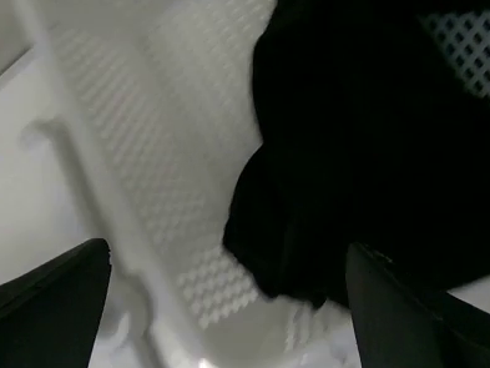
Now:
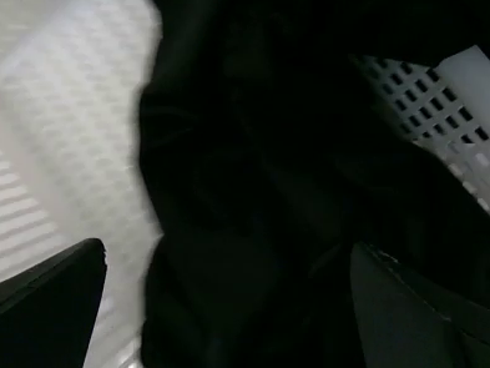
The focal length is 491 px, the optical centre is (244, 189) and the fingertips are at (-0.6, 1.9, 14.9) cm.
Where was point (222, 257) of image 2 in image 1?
[306, 164]
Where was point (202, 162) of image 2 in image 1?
[299, 94]
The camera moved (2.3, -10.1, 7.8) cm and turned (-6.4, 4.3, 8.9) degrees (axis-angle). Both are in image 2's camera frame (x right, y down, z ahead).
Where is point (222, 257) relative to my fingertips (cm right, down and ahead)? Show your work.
Same point in image 1: (306, 164)
Lens distortion: small
Without the rotation = (306, 164) rotated by (6.4, -4.3, -8.9) degrees = (261, 102)
Parallax in y = 102 − 257 = -155 px
Pixels from centre = 102 − 189 = -87 px
Depth = (focal length × move down − pixels from centre × move ahead) / parallax = (491 × (-10.1) − (-87) × 7.8) / (-155) = (-4959.1 − (-678.6)) / (-155) = -4280.5 / (-155) = 27.6 cm
Right of the camera = (x − centre x) × depth / focal length = (222 − 244) × 27.6 / 491 = -1.2 cm
Down from the camera = (y − centre y) × depth / focal length = (257 − 189) × 27.6 / 491 = 3.8 cm
Offset = (right, down, depth) − fingertips = (-1.2, 3.8, 27.6) − (-0.6, 1.9, 14.9) = (-0.6, 1.9, 12.7) cm
Would closing now pinch that exact spot? no
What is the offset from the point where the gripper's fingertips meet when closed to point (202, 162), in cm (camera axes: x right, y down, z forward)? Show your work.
Same point in image 1: (299, 94)
Lens distortion: small
Without the rotation = (299, 94) rotated by (6.4, -4.3, -8.9) degrees = (243, 32)
Parallax in y = 32 − 162 = -130 px
Pixels from centre = 32 − 189 = -157 px
Depth = (focal length × move down − pixels from centre × move ahead) / parallax = (491 × (-10.1) − (-157) × 7.8) / (-130) = (-4959.1 − (-1224.6)) / (-130) = -3734.5 / (-130) = 28.7 cm
Right of the camera = (x − centre x) × depth / focal length = (202 − 244) × 28.7 / 491 = -2.5 cm
Down from the camera = (y − centre y) × depth / focal length = (162 − 189) × 28.7 / 491 = -1.6 cm
Offset = (right, down, depth) − fingertips = (-2.5, -1.6, 28.7) − (-0.6, 1.9, 14.9) = (-1.9, -3.5, 13.8) cm
Would closing now pinch that exact spot? no
